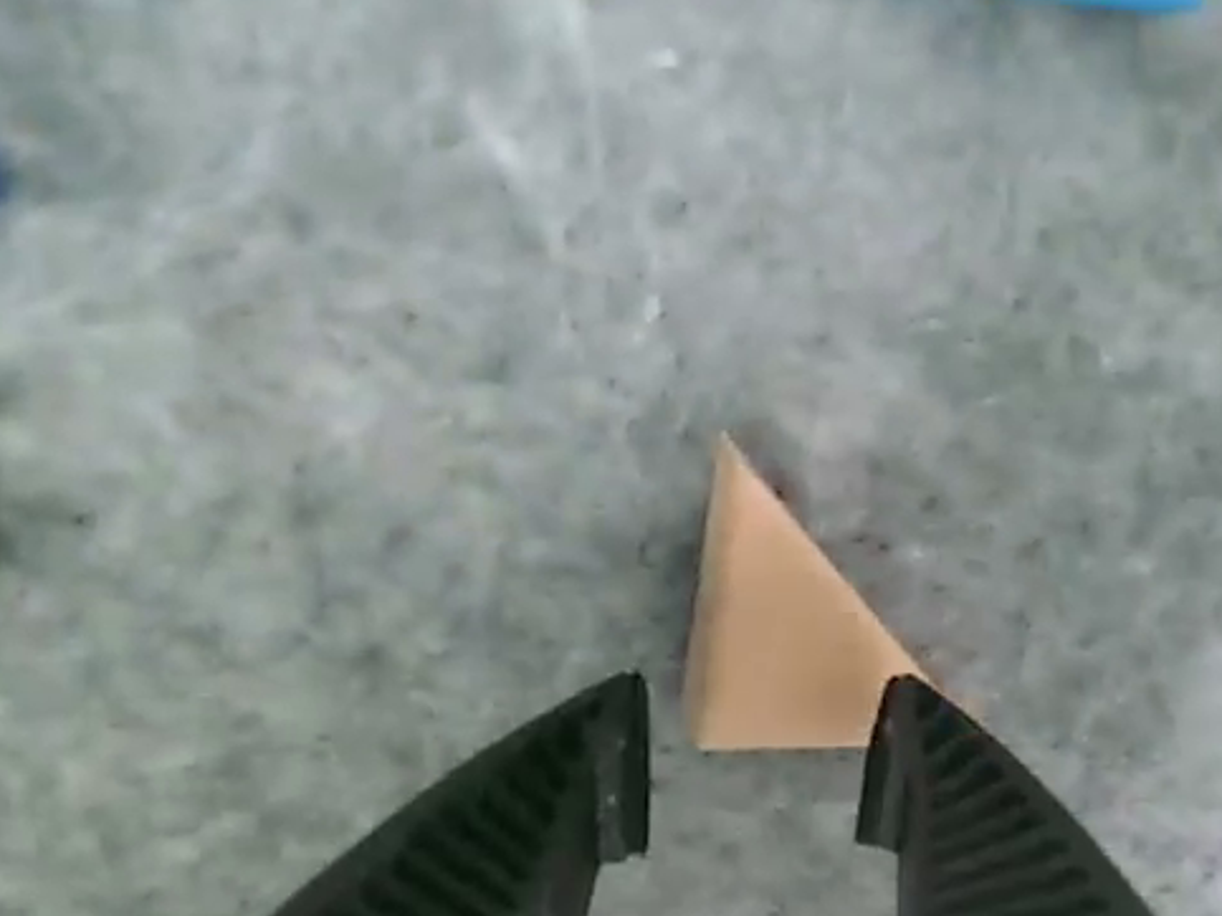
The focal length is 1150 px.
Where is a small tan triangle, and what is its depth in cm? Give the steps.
Location: (760, 643)
Edge pixels: (686, 680), (828, 562)
Span in the image = sqrt((828 - 686)^2 + (680 - 562)^2) = 185 px
Physical span: about 2.1 cm
Distance from the camera = focal length * physical span / span in the image = 1150 * 2.1 / 185 = 13.1 cm
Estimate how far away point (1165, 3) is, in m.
0.117
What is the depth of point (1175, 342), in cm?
13.4
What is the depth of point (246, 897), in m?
0.130
